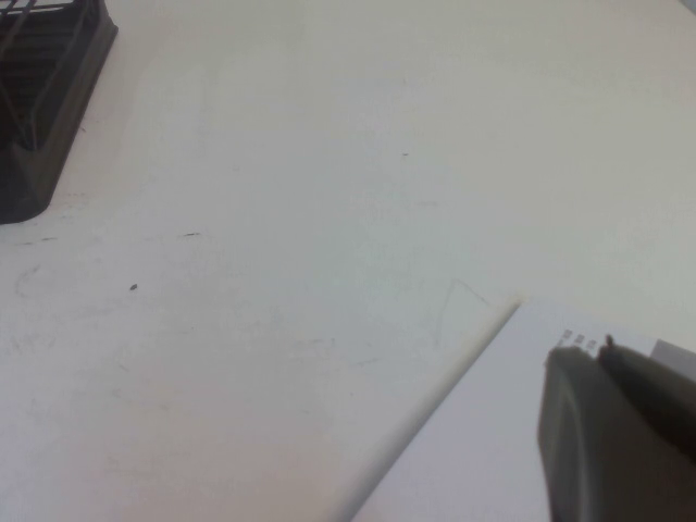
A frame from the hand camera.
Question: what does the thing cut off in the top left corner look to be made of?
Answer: It looks like black plastic, though that's only a guess from its look.

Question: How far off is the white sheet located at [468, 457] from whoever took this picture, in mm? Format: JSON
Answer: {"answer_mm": 241}

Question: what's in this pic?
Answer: A mostly empty pale surface with small dark marks, a black slatted or rack-like object at one corner, and a flat white item near the dark gripper at the opposite corner.

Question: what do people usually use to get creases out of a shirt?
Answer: An iron

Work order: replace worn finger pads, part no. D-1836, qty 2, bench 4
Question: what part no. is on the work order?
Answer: D-1836

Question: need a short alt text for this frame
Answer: A scuffed white surface with a flat white item at the lower right, partly behind a dark gripper, and part of a black object at the upper left.

